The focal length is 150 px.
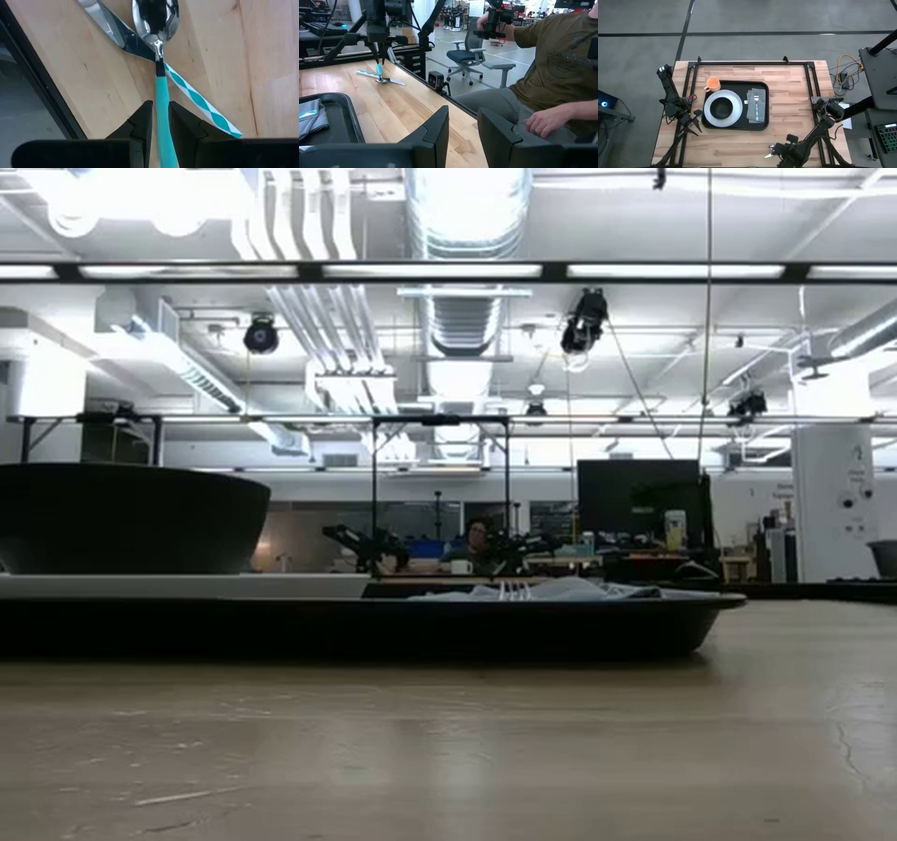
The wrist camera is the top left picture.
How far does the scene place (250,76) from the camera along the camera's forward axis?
152mm

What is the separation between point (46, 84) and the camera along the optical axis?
14.4 centimetres

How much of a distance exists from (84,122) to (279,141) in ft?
0.51

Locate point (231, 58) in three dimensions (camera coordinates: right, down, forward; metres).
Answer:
(0.079, -0.023, 0.146)

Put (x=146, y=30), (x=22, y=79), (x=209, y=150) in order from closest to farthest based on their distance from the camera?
(x=209, y=150), (x=146, y=30), (x=22, y=79)

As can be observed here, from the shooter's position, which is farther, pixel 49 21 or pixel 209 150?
pixel 49 21

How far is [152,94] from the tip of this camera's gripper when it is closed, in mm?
43

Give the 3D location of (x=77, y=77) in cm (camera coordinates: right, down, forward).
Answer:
(-6.8, -0.6, 14.2)

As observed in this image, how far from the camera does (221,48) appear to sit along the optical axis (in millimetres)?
143

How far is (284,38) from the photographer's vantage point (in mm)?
143

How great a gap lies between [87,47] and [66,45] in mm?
19

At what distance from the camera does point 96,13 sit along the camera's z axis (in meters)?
0.13

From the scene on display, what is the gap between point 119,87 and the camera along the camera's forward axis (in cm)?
14.7

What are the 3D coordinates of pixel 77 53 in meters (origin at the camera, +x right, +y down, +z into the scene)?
(-0.065, -0.026, 0.136)

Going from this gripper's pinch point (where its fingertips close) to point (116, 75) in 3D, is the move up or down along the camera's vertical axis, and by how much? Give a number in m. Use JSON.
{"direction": "up", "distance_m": 0.026}

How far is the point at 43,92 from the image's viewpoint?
0.477 ft

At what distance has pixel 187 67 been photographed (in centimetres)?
14.6

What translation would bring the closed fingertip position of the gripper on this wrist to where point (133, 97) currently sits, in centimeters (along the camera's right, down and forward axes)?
(-2.7, -0.5, 4.1)

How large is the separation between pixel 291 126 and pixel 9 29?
0.30m

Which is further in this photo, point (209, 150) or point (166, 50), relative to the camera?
point (166, 50)

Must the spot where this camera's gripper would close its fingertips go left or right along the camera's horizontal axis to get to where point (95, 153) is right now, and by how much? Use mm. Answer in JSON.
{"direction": "left", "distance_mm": 23}

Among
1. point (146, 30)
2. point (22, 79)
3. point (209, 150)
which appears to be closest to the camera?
point (209, 150)

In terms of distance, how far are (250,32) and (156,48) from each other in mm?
91

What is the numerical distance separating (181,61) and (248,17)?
7.2cm

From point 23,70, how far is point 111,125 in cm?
9.8

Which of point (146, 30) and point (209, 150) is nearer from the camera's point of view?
point (209, 150)

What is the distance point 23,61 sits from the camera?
13.6 cm
